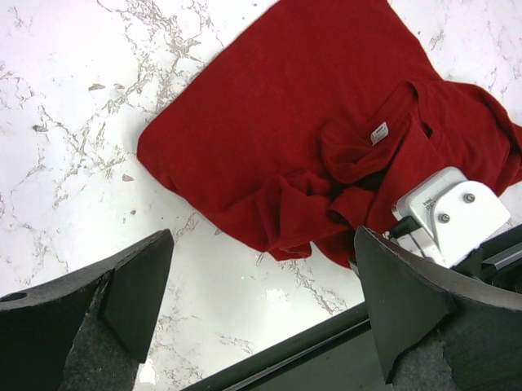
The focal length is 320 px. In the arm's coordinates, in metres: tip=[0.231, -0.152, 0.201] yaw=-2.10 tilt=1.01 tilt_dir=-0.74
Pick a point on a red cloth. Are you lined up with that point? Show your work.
Red cloth: pixel (263, 144)
Where the gripper would land if it went straight down: (206, 231)
Offset right in the image: about 0.061 m
Offset up in the image: about 0.095 m
Image right, in the arm's axes = (cos(yaw), sin(yaw)) = (cos(-2.10), sin(-2.10)) = (-0.505, -0.863)
Image up, in the arm's axes = (-sin(yaw), cos(yaw)) = (0.863, -0.505)
Move = offset right * image right + offset up * image up = 0.061 * (-0.505, -0.863) + 0.095 * (0.863, -0.505) = (0.051, -0.101) m
Goal = tip + move = (0.231, -0.152) + (0.051, -0.101) = (0.282, -0.253) m
Length of the move = sqrt(0.051^2 + (-0.101)^2) = 0.113 m
Lined up (within 0.02 m)? 0.113 >= 0.02, so no
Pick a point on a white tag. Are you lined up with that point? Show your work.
White tag: pixel (376, 138)
Where the gripper would land if it went straight down: (206, 231)
Offset right in the image: about 0.196 m
Offset up in the image: about 0.108 m
Image right, in the arm's axes = (cos(yaw), sin(yaw)) = (cos(-2.10), sin(-2.10)) = (-0.505, -0.863)
Image up, in the arm's axes = (-sin(yaw), cos(yaw)) = (0.863, -0.505)
Move = offset right * image right + offset up * image up = 0.196 * (-0.505, -0.863) + 0.108 * (0.863, -0.505) = (-0.006, -0.224) m
Goal = tip + move = (0.231, -0.152) + (-0.006, -0.224) = (0.225, -0.376) m
Length of the move = sqrt((-0.006)^2 + (-0.224)^2) = 0.224 m
Lined up (within 0.02 m)? 0.224 >= 0.02, so no
